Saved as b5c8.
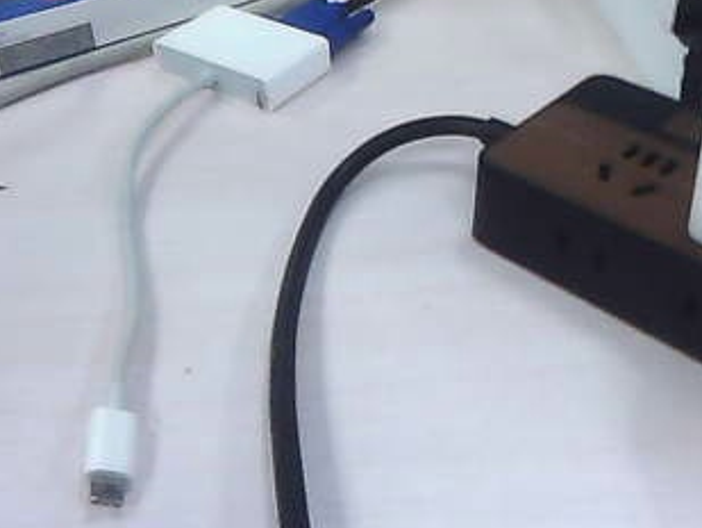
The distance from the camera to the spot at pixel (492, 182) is 0.313 metres.
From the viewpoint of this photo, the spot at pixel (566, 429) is 0.271 metres away.
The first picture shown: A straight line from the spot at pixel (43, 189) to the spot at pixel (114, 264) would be 0.053 metres long.
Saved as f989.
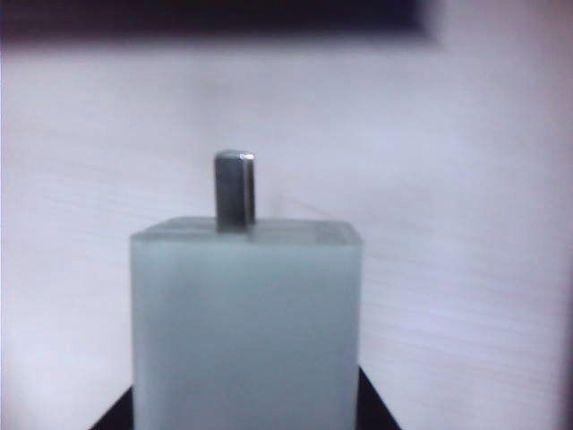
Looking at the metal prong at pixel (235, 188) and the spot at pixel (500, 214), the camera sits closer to the metal prong at pixel (235, 188).
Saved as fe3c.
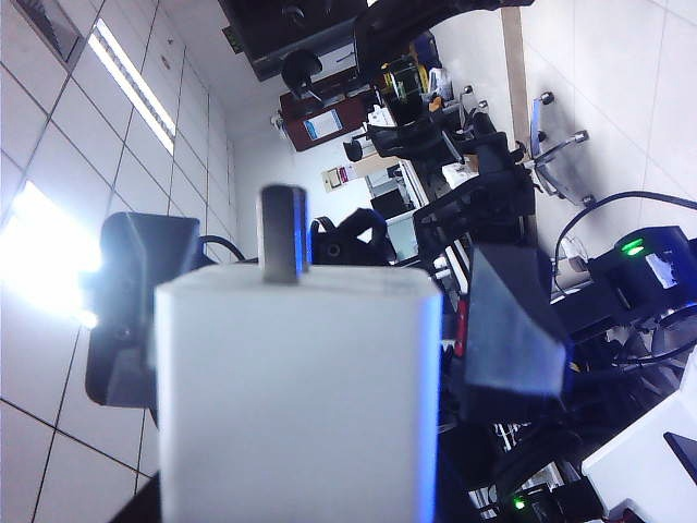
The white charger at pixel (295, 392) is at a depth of 0.082 metres.
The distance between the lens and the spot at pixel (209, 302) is 0.081 metres.
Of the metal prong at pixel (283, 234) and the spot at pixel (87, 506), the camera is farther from the spot at pixel (87, 506).
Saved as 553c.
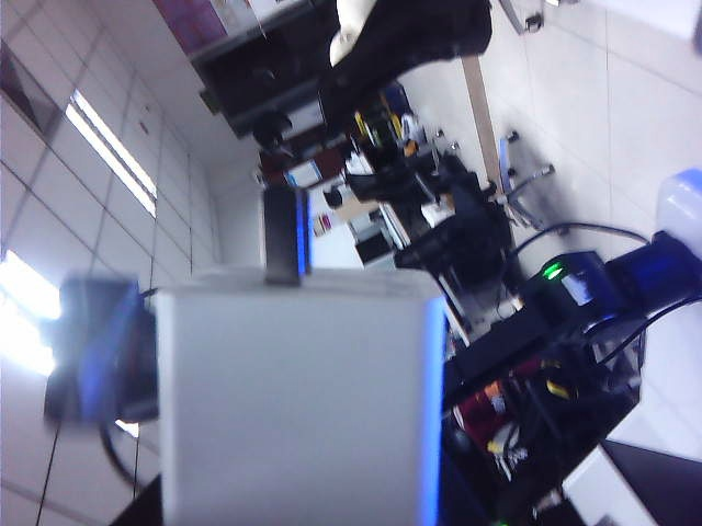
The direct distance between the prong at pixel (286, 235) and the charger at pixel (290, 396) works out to 0.026 metres.
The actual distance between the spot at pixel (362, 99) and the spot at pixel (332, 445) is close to 1.866 metres.
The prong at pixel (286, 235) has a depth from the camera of 0.084 metres.
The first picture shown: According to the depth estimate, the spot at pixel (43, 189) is 0.365 metres from the camera.
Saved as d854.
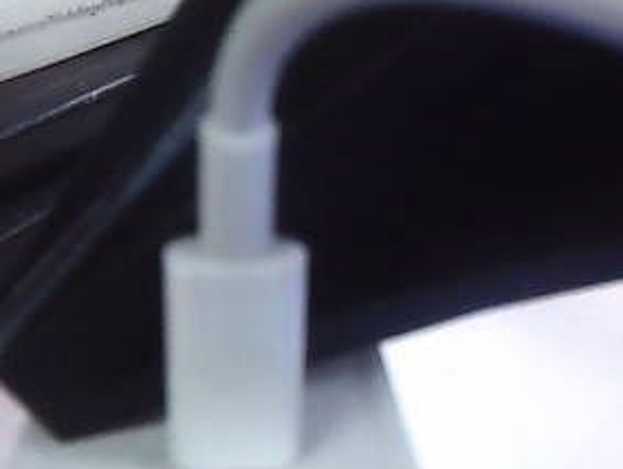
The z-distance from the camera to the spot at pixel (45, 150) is 0.280 metres.
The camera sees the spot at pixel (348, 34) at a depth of 0.074 metres.
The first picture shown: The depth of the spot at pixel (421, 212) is 0.345 metres.
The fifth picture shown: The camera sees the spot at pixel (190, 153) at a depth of 0.077 metres.
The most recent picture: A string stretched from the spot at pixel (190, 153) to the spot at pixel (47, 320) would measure 0.018 metres.
